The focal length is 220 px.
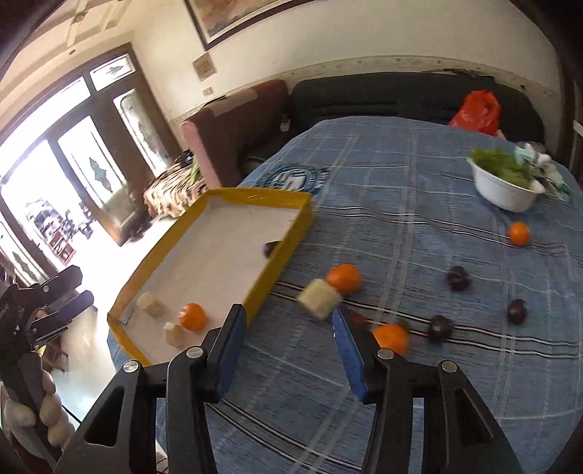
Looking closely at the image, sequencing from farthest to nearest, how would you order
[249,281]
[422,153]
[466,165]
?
[422,153], [466,165], [249,281]

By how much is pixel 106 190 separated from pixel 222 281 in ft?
9.86

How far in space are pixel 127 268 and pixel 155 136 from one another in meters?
1.90

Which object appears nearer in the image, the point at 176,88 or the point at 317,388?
the point at 317,388

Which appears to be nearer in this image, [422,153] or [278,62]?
[422,153]

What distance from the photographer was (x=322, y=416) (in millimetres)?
157

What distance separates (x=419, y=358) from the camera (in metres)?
0.17

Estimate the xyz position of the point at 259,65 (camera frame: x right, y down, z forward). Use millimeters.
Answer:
(-255, -1670, 1478)

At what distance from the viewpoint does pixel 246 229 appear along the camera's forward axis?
36.3 cm

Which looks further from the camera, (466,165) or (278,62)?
(278,62)

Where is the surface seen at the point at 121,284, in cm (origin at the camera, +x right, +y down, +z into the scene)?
(-169.6, 33.4, 179.6)

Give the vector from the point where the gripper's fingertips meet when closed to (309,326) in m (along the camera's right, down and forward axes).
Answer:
(0.022, 0.042, 0.097)

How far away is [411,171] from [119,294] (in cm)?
55.2

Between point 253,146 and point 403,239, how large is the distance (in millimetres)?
1415

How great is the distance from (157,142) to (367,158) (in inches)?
127.06

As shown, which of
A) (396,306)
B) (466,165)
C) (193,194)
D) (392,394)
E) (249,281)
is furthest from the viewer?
(193,194)

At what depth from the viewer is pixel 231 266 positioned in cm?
31.4

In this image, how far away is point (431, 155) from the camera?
376 millimetres

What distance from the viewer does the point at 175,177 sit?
204.7 centimetres

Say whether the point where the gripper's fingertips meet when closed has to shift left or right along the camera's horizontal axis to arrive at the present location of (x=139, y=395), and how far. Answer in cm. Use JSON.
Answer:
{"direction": "left", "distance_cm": 5.0}

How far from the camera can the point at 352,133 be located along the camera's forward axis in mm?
528

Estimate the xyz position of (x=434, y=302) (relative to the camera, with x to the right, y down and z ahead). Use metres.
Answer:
(0.155, 0.054, 0.196)

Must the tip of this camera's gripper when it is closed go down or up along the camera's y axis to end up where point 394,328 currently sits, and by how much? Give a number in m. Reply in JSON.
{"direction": "down", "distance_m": 0.030}

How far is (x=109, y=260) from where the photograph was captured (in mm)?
2272

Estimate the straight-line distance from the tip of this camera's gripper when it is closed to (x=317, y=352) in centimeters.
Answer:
10.1

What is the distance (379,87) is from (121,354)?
1684 mm

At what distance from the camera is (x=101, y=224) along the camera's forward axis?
2.16 m
